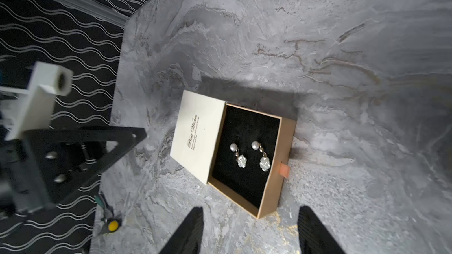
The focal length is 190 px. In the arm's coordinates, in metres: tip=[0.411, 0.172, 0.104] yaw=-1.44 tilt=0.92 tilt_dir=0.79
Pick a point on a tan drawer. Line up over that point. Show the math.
Tan drawer: pixel (274, 178)
Where the gripper would land: (253, 218)
Offset right in the picture ≈ -0.034 m (measured in the arm's xy plane; from this camera angle, the point appears right of the landing spot)
Offset up in the picture ≈ 0.010 m
Picture right, in the arm's axes = (cos(yaw), sin(yaw)) = (cos(-1.44), sin(-1.44)) = (0.130, -0.991)
Picture up, in the arm's axes = (-sin(yaw), cos(yaw)) = (0.991, 0.130)
Move = offset right · picture right + offset up · picture up = -0.034 · (0.130, -0.991) + 0.010 · (0.991, 0.130) = (0.005, 0.035) m
Goal = tip + move = (0.411, 0.172) + (0.005, 0.035) = (0.416, 0.207) m
Distance to move = √(0.005² + 0.035²) = 0.035 m
Already lined up (within 0.02 m)? 0.035 ≥ 0.02, so no
